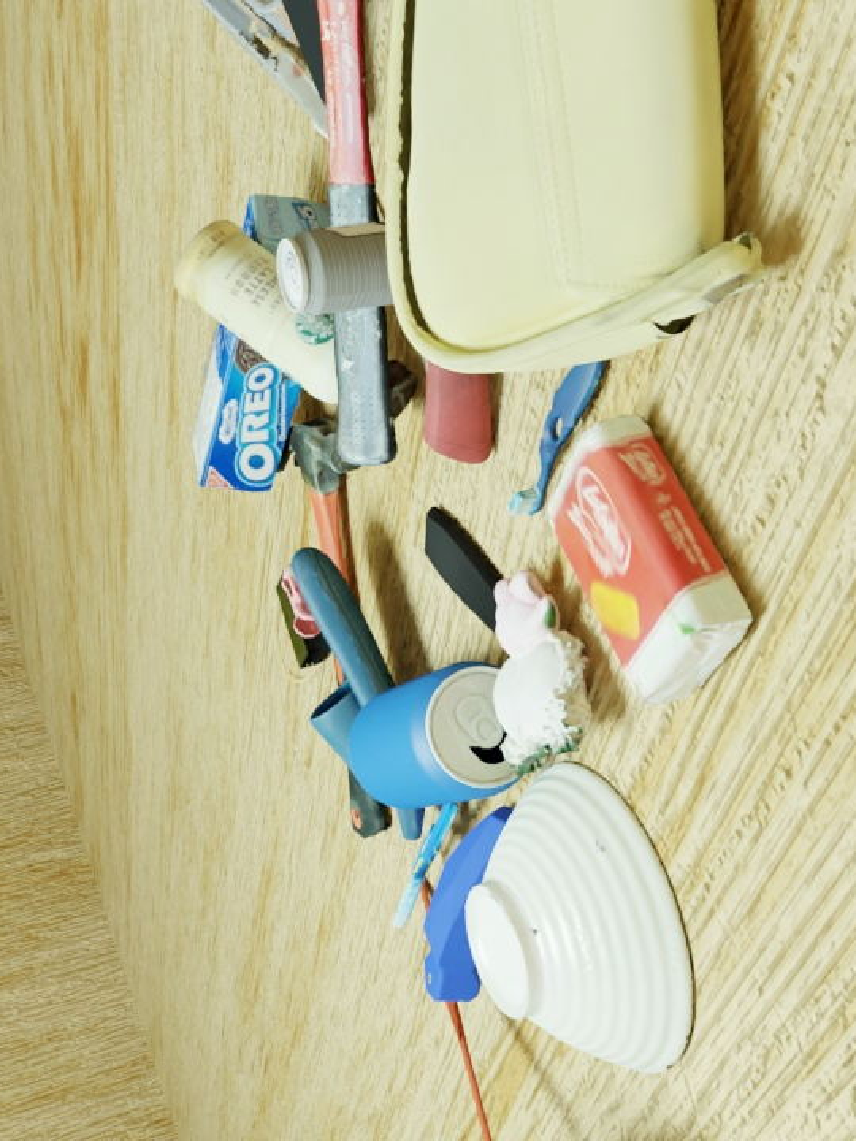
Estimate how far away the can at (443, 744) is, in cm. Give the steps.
Edges: (346, 760), (502, 729)
Physical size parallel to the image plane ≈ 9.6 cm
Size in pixels = √((502 − 346)² + (760 − 729)²) = 159 px
Focal length ≈ 1450 px
Depth = focal length × physical size ÷ size in pixels = 1450 × 9.6 ÷ 159 = 87.5 cm
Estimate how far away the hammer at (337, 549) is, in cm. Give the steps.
Edges: (310, 418), (361, 835)
Physical size parallel to the image plane ≈ 31.6 cm
Size in pixels = √((361 − 310)² + (835 − 418)²) = 420 px
Depth = focal length × physical size ÷ size in pixels = 1450 × 31.6 ÷ 420 = 109.1 cm
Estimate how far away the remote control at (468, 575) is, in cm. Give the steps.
Edges: (431, 508), (493, 630)
Physical size parallel to the image plane ≈ 8.2 cm
Size in pixels = √((493 − 431)² + (630 − 508)²) = 137 px
Depth = focal length × physical size ÷ size in pixels = 1450 × 8.2 ÷ 137 = 86.8 cm
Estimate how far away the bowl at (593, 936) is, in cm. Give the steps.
Edges: (580, 764), (580, 1050)
Physical size parallel to the image plane ≈ 15.8 cm
Size in pixels = 1050 − 764 = 286 px
Depth = focal length × physical size ÷ size in pixels = 1450 × 15.8 ÷ 286 = 80.1 cm
